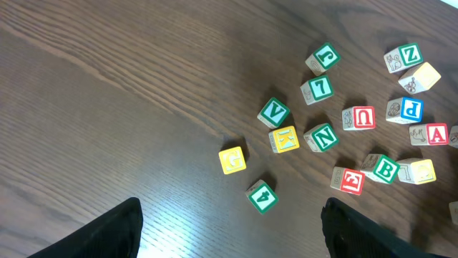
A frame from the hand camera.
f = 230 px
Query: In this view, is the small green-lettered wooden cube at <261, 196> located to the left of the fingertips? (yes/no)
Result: No
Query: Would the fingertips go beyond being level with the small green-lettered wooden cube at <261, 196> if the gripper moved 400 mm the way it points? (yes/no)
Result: Yes
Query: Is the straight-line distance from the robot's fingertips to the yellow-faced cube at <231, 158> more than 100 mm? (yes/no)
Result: Yes
